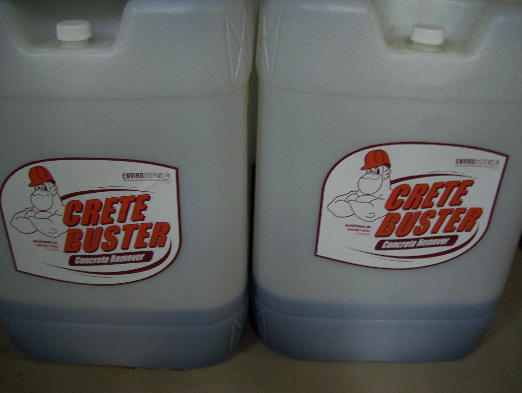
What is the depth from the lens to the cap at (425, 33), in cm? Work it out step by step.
Edges: (411, 32), (444, 36)
Actual size across the line of sight ≈ 3.4 cm
Size in the image = √((444 − 411)² + (36 − 32)²) = 33 px
Focal length ≈ 540 px
Distance from the camera = focal length × actual size / size in the image = 540 × 3.4 / 33 = 55.6 cm
